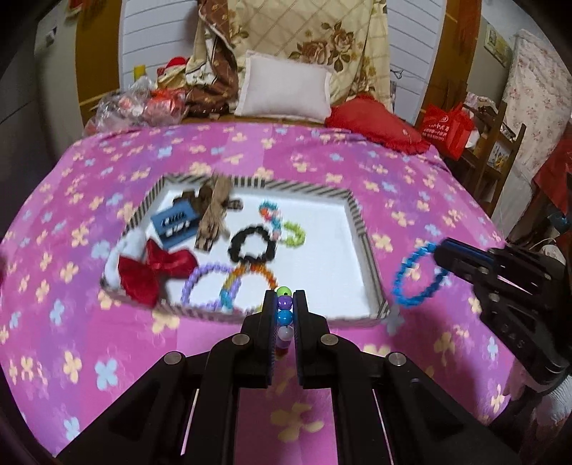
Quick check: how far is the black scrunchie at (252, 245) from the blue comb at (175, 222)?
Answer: The actual distance between the black scrunchie at (252, 245) and the blue comb at (175, 222) is close to 11.2 centimeters.
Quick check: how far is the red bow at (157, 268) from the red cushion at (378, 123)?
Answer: The actual distance between the red bow at (157, 268) and the red cushion at (378, 123) is close to 82.6 centimeters.
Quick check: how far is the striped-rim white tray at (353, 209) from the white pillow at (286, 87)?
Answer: The actual distance between the striped-rim white tray at (353, 209) and the white pillow at (286, 87) is close to 73.7 centimeters.
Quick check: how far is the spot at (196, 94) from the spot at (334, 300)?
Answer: The actual distance between the spot at (196, 94) and the spot at (334, 300) is close to 89.2 centimeters.
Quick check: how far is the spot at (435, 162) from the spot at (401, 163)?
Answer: The actual distance between the spot at (435, 162) and the spot at (401, 163) is close to 22.7 centimeters.
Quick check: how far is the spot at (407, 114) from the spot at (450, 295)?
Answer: The actual distance between the spot at (407, 114) and the spot at (450, 295) is close to 127.4 centimeters.
